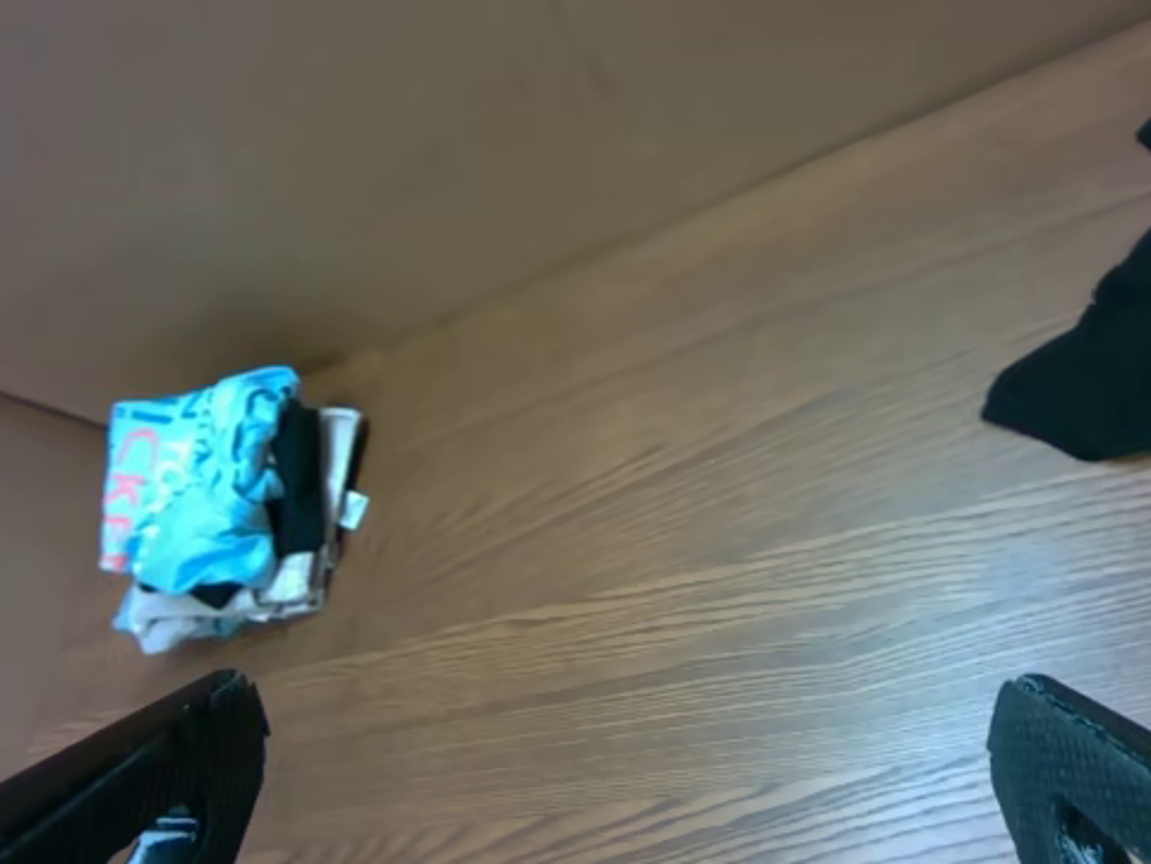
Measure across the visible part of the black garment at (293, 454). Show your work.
Actual size ≈ 15.4 cm
Opposite edges: (292, 401), (297, 550)
Apparent size = √((297 - 292)² + (550 - 401)²) = 149 px
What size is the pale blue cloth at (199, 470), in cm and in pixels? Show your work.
Actual size ≈ 20.7 cm
Opposite edges: (189, 591), (206, 390)
Apparent size = √((206 - 189)² + (591 - 390)²) = 202 px
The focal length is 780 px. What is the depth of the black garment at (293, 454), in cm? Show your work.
Distance from the camera = focal length · actual size / apparent size = 780 · 15.4 / 149 = 80.6 cm
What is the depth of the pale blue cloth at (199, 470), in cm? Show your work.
Distance from the camera = focal length · actual size / apparent size = 780 · 20.7 / 202 = 79.9 cm
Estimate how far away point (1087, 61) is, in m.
0.66
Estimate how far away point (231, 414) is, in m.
0.78
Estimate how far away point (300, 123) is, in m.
0.65
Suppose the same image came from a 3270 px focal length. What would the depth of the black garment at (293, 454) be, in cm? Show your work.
Distance from the camera = focal length · actual size / apparent size = 3270 · 15.4 / 149 = 338.0 cm
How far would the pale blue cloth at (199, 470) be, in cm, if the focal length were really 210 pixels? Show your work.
Distance from the camera = focal length · actual size / apparent size = 210 · 20.7 / 202 = 21.5 cm
